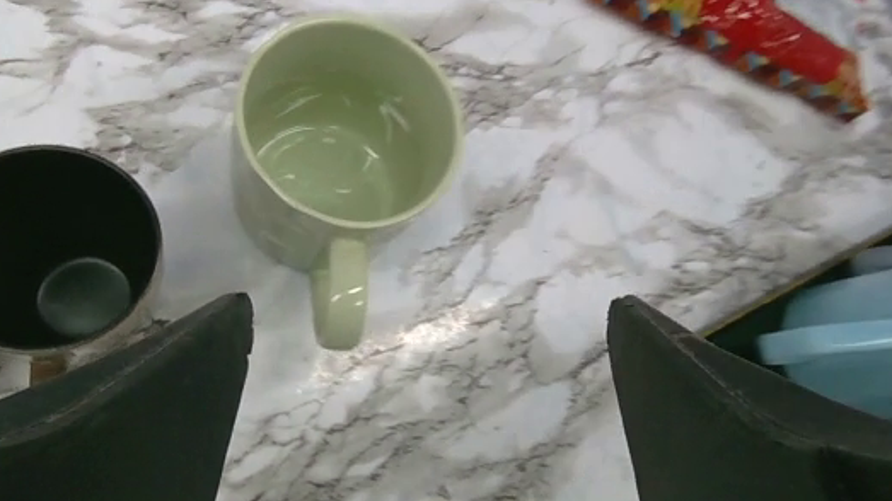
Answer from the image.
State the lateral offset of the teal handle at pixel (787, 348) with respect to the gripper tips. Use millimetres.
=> Right: 181 millimeters.
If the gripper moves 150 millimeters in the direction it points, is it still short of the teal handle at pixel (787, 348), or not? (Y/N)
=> N.
